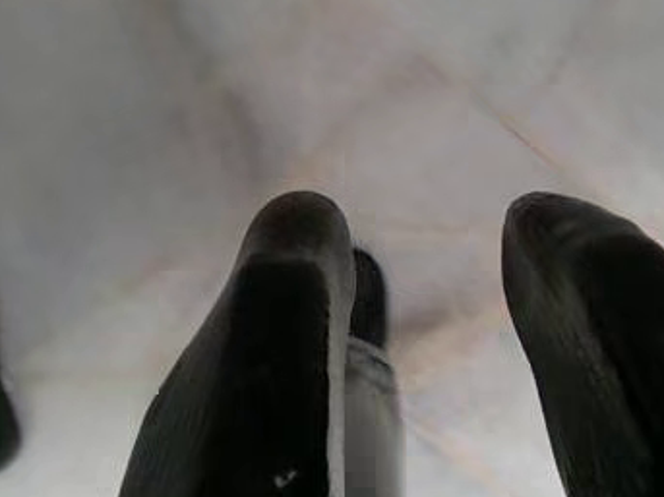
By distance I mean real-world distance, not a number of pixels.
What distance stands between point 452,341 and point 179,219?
0.812 feet

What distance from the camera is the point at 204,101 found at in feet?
2.132

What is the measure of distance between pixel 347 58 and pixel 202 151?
0.475 ft

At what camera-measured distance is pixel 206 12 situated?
0.647m

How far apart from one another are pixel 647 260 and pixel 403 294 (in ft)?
1.907

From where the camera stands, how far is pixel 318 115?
0.649m

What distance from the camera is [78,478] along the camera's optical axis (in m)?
0.665

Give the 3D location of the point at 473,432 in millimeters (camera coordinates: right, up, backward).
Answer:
(116, -150, -656)

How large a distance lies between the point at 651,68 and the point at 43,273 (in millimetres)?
539

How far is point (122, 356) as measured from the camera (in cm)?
65.9

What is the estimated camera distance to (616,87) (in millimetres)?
645

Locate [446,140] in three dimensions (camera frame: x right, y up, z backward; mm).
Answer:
(96, 91, -648)

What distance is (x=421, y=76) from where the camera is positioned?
0.647 metres

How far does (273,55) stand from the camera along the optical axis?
0.648 metres

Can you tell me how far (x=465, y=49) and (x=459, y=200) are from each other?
0.128 m

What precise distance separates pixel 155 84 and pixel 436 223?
0.263 metres

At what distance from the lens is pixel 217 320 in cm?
7.1

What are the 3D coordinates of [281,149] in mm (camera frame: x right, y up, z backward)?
(-42, 83, -651)
